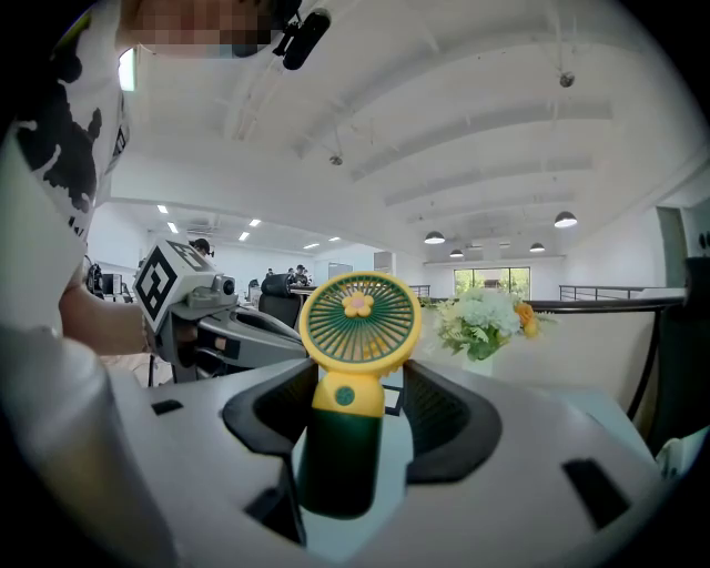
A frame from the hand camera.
Which is nearest the camera out of the point at column 483, row 178 and the point at column 467, row 244? Answer in a sentence. -> Comparing the point at column 483, row 178 with the point at column 467, row 244, the nearer to the camera is the point at column 483, row 178.
Which is nearest the camera out of the point at column 254, row 139 and the point at column 462, row 381? Answer in a sentence. -> Comparing the point at column 254, row 139 with the point at column 462, row 381, the nearer to the camera is the point at column 462, row 381.
Which is nearest the camera out of the point at column 262, row 298 and the point at column 436, row 138? Answer in a sentence. -> Comparing the point at column 262, row 298 with the point at column 436, row 138, the nearer to the camera is the point at column 262, row 298.
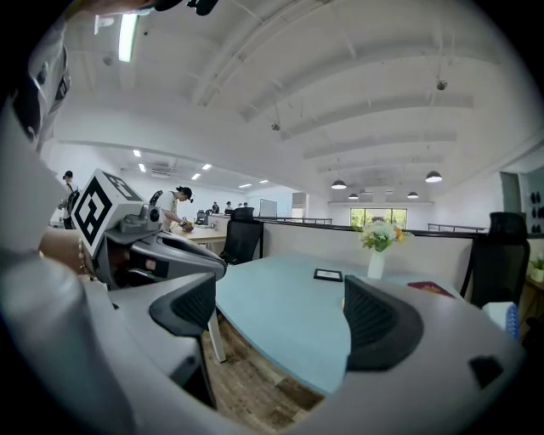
Which is nearest the camera out of the point at column 392, row 185 and the point at column 243, row 168? Answer in a sentence. -> Comparing the point at column 392, row 185 with the point at column 243, row 168, the nearer to the camera is the point at column 243, row 168.
Which is nearest the camera out of the point at column 301, row 115 and the point at column 343, row 296? Answer in a sentence. -> Comparing the point at column 301, row 115 with the point at column 343, row 296, the nearer to the camera is the point at column 343, row 296.
Which is nearest the camera out of the point at column 252, row 200 and the point at column 224, row 124? Answer in a sentence. -> Comparing the point at column 252, row 200 with the point at column 224, row 124, the nearer to the camera is the point at column 224, row 124.
